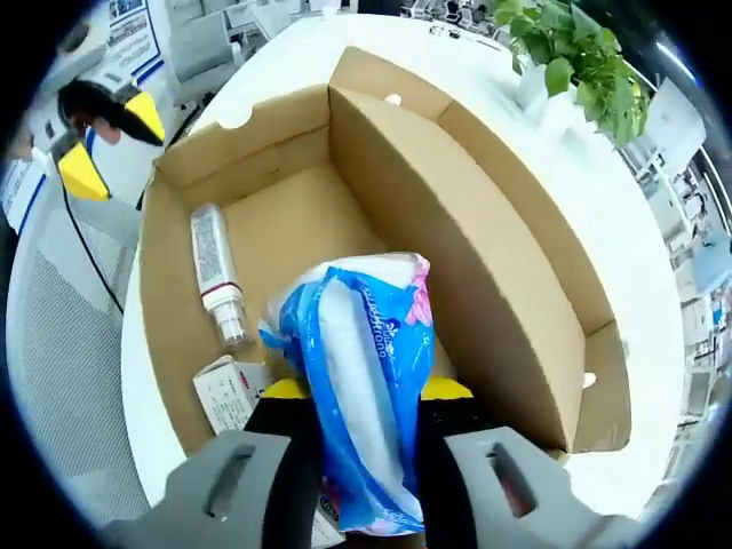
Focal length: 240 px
Which is the more distant of the soft pack near x=366, y=376 and the shoe box near x=492, y=229? -> shoe box
Between the spot at pixel x=364, y=402 and the small paper carton near x=230, y=388, which is further from where the shot was taken? -> small paper carton near x=230, y=388
For this image, determine the depth of the spot at pixel x=426, y=326. I need it in meters. -> 0.091
Depth of the spot at pixel x=305, y=292 from the viewer (meters)? -> 0.083
how far away is the spot at pixel x=381, y=248 from the camera in this shot
I need it in meters. -> 0.191
Please tell me the depth of the spot at pixel x=534, y=398 as seen from the camera. I need it in meters. -> 0.084
